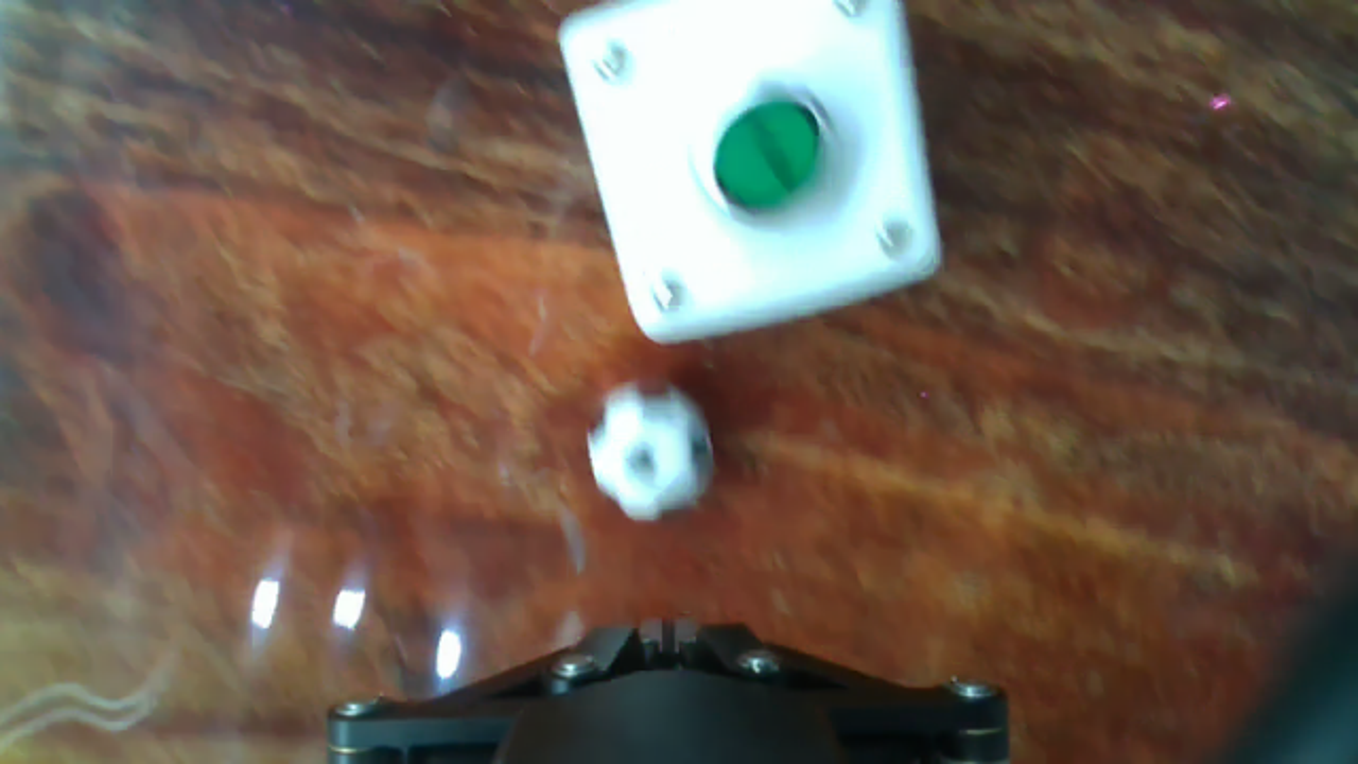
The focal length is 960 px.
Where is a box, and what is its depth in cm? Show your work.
Position in the image: (747, 164)
Edge pixels: (599, 180), (919, 127)
Span in the image = sqrt((919 - 599)**2 + (180 - 127)**2) = 324 px
Actual span ~ 6.6 cm
Distance from the camera = focal length * actual span / span in the image = 960 * 6.6 / 324 = 19.6 cm
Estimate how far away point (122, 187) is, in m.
0.26
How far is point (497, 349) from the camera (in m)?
0.28
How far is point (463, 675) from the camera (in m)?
0.30
